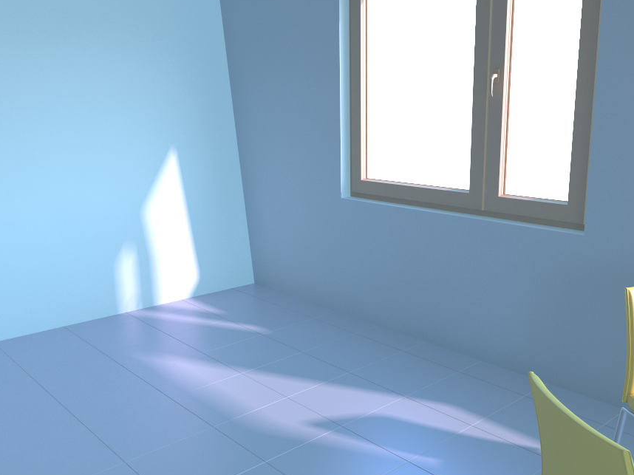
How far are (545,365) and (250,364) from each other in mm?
1408

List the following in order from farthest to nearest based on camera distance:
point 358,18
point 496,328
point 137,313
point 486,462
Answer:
1. point 137,313
2. point 358,18
3. point 496,328
4. point 486,462

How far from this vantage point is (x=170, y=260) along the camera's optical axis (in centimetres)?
424

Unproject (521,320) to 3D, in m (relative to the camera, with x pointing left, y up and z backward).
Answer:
(-0.95, -0.39, -3.07)

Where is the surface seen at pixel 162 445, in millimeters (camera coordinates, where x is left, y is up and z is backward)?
(600, -811, -2525)

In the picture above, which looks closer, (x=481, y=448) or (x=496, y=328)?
(x=481, y=448)

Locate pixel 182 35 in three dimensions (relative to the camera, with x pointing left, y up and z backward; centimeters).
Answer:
(88, 132, -427)

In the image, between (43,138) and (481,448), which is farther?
(43,138)

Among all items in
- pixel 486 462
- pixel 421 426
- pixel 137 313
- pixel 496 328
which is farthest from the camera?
pixel 137 313

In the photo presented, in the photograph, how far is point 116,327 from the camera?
12.6ft

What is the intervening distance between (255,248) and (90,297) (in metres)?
1.18

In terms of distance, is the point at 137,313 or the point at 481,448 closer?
the point at 481,448

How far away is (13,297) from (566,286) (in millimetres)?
2909

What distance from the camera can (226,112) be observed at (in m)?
4.50

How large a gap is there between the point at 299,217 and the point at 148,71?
132 centimetres

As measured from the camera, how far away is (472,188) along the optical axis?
3221 millimetres

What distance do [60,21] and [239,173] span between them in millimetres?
1469

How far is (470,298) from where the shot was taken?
327cm

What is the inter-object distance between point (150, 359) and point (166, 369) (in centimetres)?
18

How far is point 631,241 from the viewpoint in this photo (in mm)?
2630

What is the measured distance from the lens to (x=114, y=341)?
3.61 m

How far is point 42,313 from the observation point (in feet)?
12.4

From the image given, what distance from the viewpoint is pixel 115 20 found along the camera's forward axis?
3968 mm
